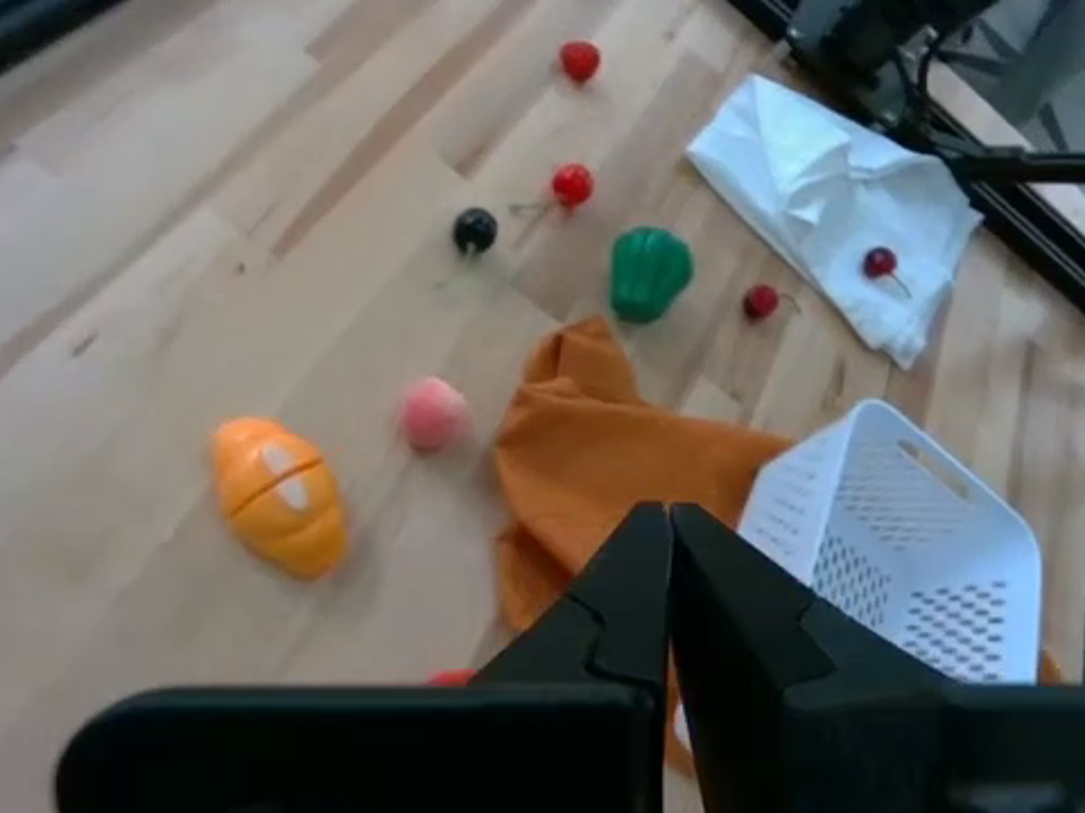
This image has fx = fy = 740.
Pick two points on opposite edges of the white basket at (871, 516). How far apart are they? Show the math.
True size ~ 15.9 cm
Edge pixels: (790, 451), (1038, 639)
Size in the image = sqrt((1038 - 790)**2 + (639 - 451)**2) = 311 px
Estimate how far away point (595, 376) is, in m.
0.398
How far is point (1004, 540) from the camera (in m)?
0.410
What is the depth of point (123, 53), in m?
0.354
